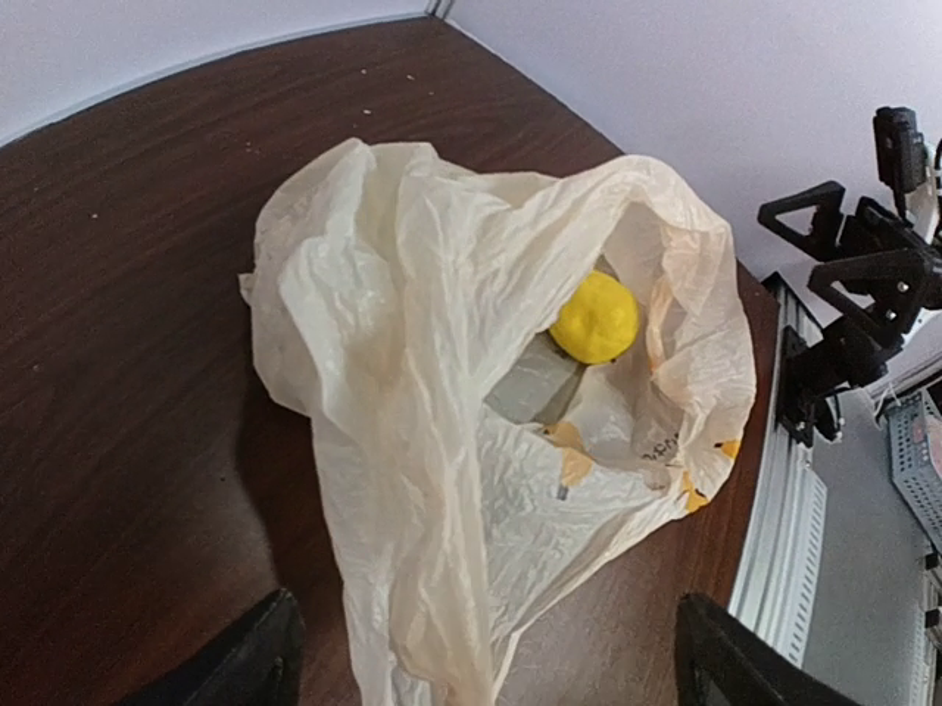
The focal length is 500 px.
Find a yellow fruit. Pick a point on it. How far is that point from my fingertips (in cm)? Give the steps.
Where the fingertips would meet: at (489, 624), depth ≈ 9.3 cm
Yellow fruit: at (596, 327), depth ≈ 35.5 cm
Ahead = object depth - fingertip depth = 35.5 - 9.3 = 26.2 cm
Right of the fingertips ≈ 8.1 cm
Down from the fingertips ≈ -8.3 cm
Distance = √(ahead² + right² + down²) = √(26.2² + 8.1² + (-8.3)²) = 28.7 cm
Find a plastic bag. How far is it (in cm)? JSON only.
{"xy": [409, 271], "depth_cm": 17.6}
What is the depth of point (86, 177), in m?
0.272
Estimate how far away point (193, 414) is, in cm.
24.6
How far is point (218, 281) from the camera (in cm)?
29.0
